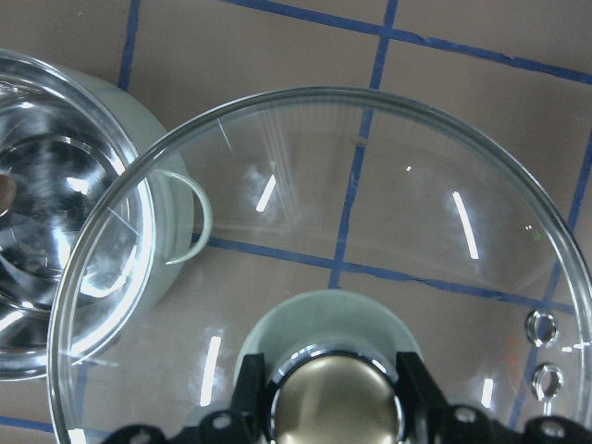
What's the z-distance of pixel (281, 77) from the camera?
The range from the camera to pixel (281, 77) is 42.5 centimeters.
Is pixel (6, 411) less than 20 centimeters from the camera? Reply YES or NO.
NO.
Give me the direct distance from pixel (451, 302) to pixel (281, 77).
From pixel (451, 302) to pixel (281, 77) it is 29.6 centimeters.
